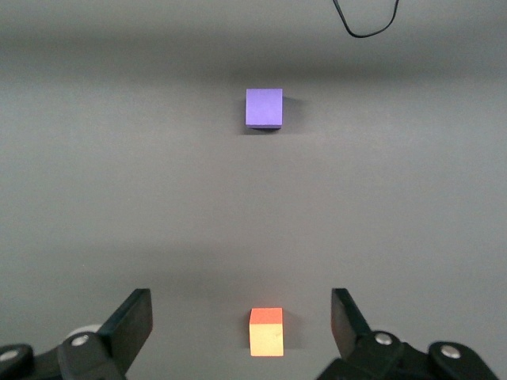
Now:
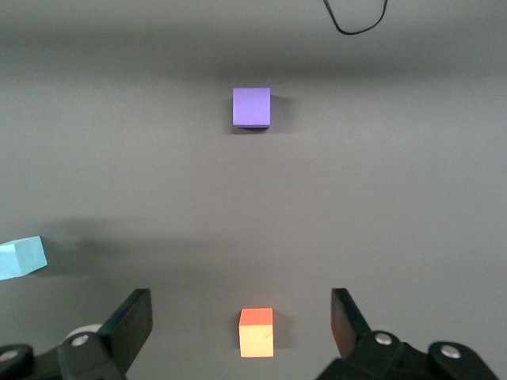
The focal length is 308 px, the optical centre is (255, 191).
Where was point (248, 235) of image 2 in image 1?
[259, 234]
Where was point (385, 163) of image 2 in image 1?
[395, 164]
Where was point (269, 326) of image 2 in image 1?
[279, 325]
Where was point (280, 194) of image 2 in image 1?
[291, 194]
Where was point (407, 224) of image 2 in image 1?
[418, 224]
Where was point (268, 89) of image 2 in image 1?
[280, 90]
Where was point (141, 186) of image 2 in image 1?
[154, 185]
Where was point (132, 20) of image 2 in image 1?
[148, 23]
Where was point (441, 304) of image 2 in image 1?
[452, 305]
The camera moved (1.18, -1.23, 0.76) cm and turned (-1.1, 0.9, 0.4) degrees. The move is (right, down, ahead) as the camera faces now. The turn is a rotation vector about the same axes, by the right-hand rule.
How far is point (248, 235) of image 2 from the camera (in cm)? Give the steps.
Same point in image 1: (259, 234)
Lens distortion: small
Corrected for the turn = (259, 234) rotated by (1.1, -0.9, -0.4) degrees = (254, 228)
Shift in y = 228 - 235 = -7 px, too small to triangulate
Depth ~ 59.4 cm
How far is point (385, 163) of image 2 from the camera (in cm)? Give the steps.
Same point in image 1: (395, 164)
Lens distortion: small
Corrected for the turn = (395, 164) rotated by (1.1, -0.9, -0.4) degrees = (389, 157)
Shift in y = 157 - 163 = -6 px, too small to triangulate
Depth ~ 56.7 cm
